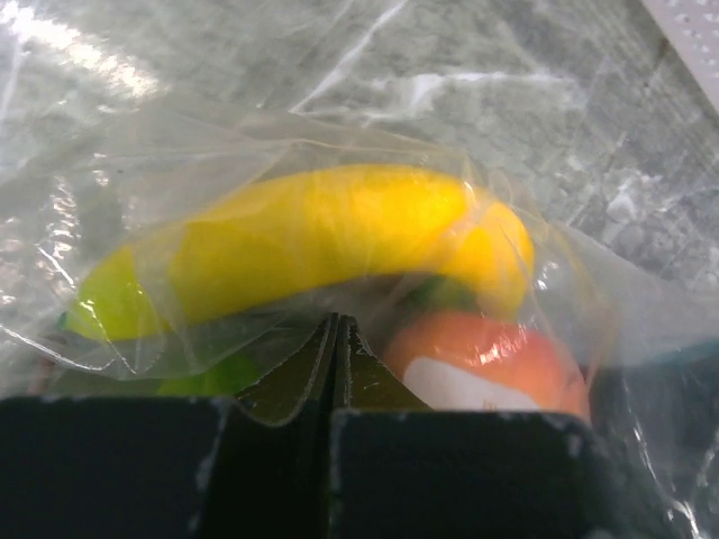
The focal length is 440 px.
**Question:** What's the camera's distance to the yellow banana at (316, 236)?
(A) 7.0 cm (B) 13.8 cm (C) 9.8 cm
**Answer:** (B)

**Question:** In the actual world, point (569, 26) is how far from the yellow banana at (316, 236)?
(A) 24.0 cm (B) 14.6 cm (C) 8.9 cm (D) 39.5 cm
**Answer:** (B)

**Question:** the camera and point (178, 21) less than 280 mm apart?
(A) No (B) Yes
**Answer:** (B)

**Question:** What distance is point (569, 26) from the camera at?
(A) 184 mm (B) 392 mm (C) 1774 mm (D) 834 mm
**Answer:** (A)

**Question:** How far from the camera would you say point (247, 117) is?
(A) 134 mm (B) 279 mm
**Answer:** (A)

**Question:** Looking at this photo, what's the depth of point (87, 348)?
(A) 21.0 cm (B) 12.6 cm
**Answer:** (B)

